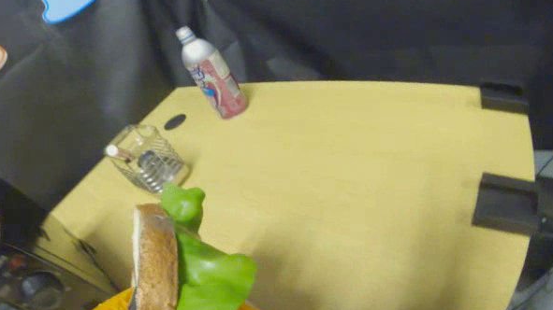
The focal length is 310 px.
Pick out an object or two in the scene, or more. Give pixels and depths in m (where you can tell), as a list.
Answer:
- pale wooden table (367, 194): 0.326 m
- clear glass container (148, 159)
- sandwich (180, 288): 0.098 m
- small bottle (212, 73): 0.495 m

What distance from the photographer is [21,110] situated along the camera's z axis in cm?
49.3

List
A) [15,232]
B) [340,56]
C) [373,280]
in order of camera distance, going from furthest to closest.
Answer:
1. [340,56]
2. [373,280]
3. [15,232]

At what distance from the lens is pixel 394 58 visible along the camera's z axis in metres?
0.818

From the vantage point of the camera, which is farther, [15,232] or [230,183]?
[230,183]

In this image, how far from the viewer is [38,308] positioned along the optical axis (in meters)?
0.158

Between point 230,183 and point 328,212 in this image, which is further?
point 230,183

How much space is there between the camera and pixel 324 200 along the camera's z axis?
338 mm

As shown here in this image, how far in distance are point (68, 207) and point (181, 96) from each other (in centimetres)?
41.8

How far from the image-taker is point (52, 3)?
0.496 m

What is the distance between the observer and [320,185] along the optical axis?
0.358 m

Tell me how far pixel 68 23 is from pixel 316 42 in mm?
697

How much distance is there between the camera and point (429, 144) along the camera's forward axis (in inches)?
14.02

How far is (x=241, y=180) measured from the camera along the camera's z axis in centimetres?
41.1

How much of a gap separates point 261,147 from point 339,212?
0.184 m

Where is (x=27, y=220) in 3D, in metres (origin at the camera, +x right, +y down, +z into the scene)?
(-0.240, 0.076, 0.222)

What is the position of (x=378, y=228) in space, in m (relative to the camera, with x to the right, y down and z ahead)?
(0.106, 0.079, 0.288)

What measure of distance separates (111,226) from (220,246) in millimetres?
230
